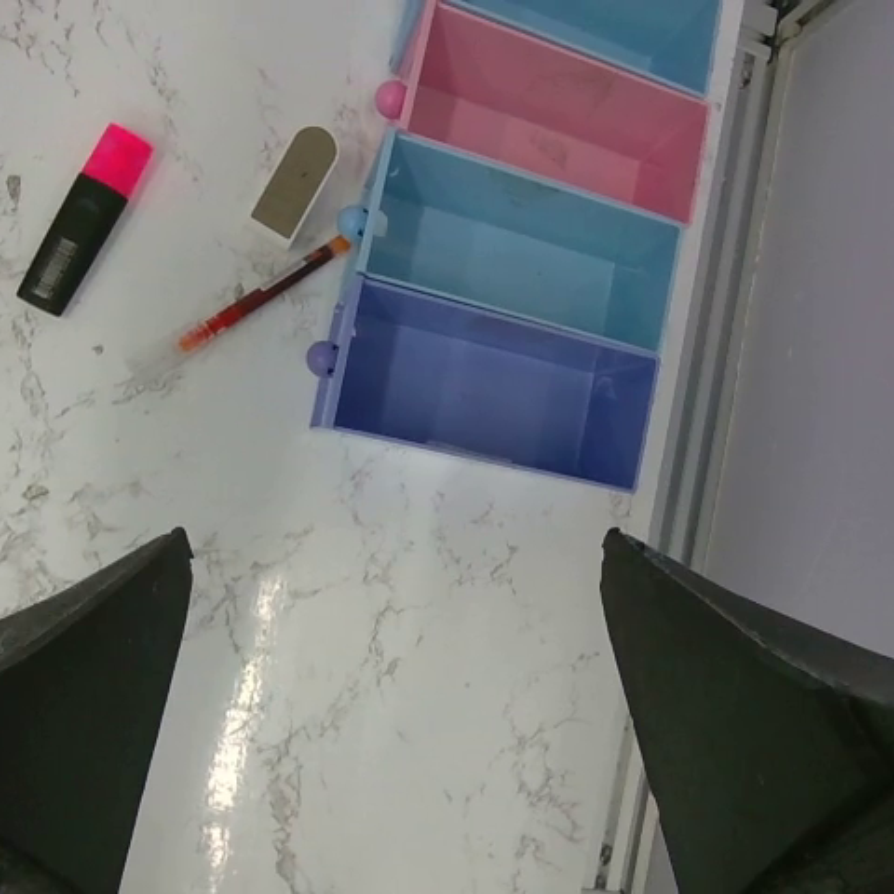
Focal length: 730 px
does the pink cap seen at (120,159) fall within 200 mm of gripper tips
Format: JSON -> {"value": false}
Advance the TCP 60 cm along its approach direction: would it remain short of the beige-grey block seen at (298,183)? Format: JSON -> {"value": false}
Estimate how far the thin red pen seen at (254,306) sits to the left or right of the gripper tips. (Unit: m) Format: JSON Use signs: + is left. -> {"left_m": 0.079}
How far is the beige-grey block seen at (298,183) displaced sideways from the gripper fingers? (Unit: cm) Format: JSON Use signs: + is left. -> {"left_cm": 5.1}
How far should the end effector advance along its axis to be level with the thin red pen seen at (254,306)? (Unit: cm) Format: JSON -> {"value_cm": 24.3}
